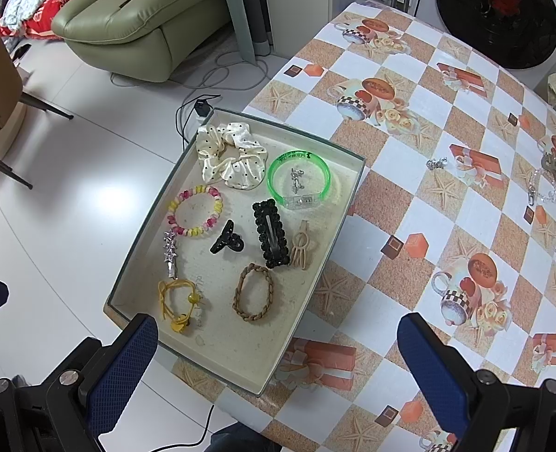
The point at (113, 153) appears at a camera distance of 108 cm.
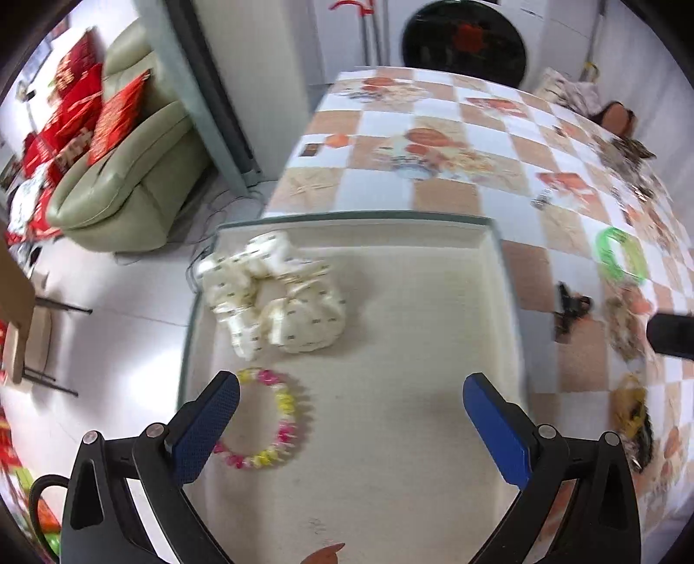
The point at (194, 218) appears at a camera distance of 101 cm.
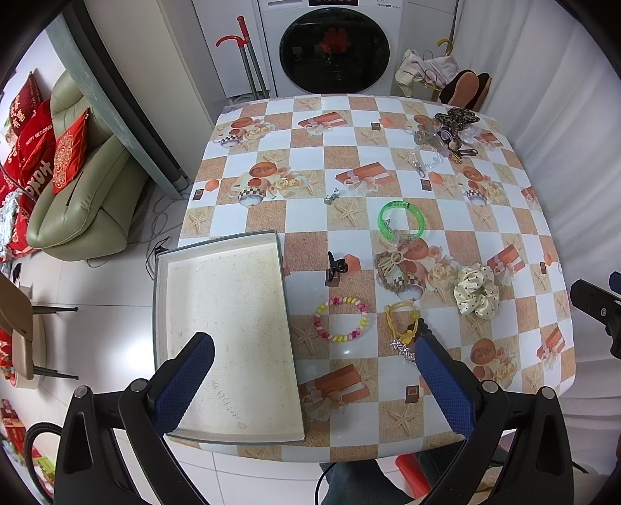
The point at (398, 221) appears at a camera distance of 37 cm.
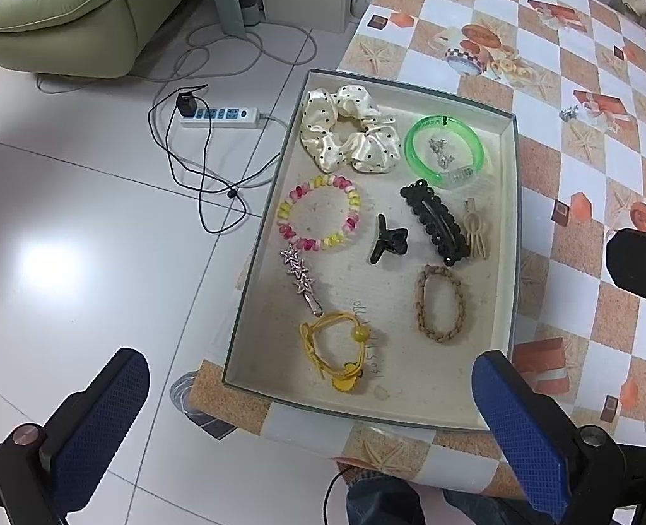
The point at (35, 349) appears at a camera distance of 84 cm.
